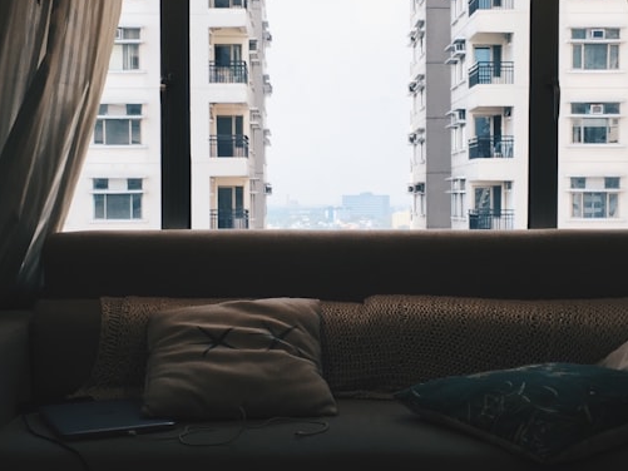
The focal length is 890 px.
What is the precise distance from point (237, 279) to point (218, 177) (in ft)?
2.18

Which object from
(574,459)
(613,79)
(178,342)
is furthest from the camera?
(613,79)

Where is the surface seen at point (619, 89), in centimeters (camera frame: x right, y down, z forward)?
(107, -51, 304)

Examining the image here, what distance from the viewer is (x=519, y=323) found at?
237 centimetres

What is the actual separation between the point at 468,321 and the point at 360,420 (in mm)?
447

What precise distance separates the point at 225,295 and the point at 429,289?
0.59m

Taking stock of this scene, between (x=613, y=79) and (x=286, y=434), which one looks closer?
(x=286, y=434)

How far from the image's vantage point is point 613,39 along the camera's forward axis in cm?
303

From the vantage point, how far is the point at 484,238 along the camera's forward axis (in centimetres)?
259

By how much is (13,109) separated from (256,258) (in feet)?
2.88

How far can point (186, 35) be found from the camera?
9.99ft

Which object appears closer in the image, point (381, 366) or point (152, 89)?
point (381, 366)

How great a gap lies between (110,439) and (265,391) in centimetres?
38

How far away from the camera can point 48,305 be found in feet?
8.27

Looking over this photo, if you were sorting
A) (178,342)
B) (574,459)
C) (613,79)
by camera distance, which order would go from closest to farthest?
(574,459) → (178,342) → (613,79)

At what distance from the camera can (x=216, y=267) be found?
8.56ft

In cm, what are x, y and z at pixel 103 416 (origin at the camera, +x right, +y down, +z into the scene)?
(-49, 42, 216)

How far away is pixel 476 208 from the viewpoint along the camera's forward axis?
3.14 metres

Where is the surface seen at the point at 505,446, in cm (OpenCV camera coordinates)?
(41, 45, 189)

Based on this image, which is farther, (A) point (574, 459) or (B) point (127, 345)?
(B) point (127, 345)

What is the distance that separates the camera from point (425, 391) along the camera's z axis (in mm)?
2129

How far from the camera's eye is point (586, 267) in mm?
2535

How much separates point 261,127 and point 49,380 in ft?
4.06
